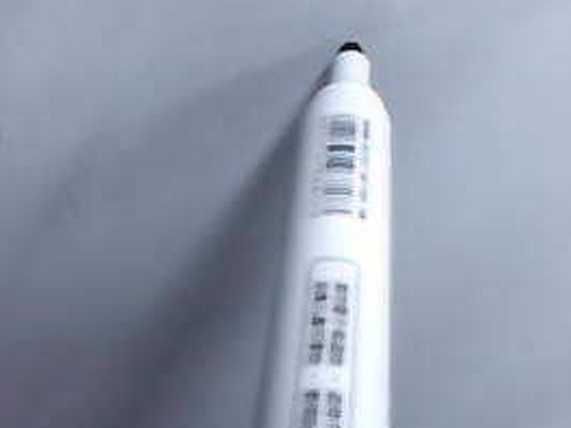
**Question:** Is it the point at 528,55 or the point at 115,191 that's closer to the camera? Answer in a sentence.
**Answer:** Of the point at 528,55 and the point at 115,191, the one in front from the camera's view is the point at 528,55.

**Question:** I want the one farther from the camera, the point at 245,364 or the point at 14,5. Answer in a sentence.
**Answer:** Of the point at 245,364 and the point at 14,5, the more distant from the viewpoint is the point at 245,364.

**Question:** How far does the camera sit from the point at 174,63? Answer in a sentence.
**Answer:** The camera sees the point at 174,63 at a depth of 199 millimeters.

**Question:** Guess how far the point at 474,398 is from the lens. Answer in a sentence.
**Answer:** In camera coordinates, the point at 474,398 has a depth of 225 millimeters.

